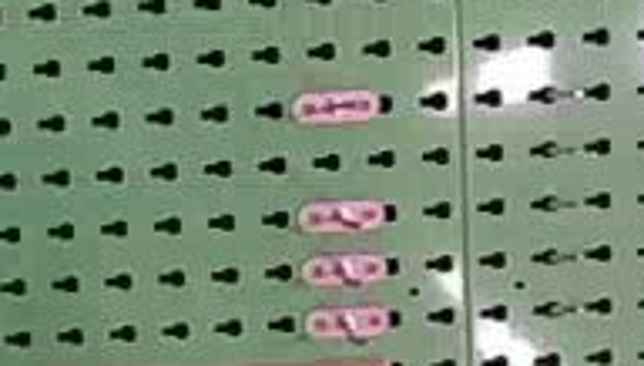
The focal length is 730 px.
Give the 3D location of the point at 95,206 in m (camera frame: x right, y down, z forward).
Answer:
(-0.217, 0.022, 0.678)

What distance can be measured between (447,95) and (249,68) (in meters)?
0.186

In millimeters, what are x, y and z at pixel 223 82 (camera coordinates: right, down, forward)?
(-93, -94, 676)

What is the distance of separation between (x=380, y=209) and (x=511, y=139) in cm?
14.0

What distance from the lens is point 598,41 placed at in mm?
702

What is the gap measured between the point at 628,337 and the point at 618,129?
7.99 inches

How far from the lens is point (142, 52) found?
26.32 inches

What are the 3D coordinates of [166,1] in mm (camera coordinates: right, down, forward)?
(-145, -167, 666)

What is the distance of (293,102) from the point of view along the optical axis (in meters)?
0.681

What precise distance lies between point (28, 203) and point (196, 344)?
0.211m

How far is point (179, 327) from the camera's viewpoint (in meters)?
0.711

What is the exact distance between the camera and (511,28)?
68.8 cm

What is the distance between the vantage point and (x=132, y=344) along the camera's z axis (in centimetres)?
69.4

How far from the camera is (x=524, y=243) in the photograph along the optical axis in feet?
2.320

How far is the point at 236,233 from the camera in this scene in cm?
68.9

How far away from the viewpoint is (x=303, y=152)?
686 millimetres

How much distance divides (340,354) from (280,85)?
26.7 cm

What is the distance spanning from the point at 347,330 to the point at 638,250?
0.291 meters
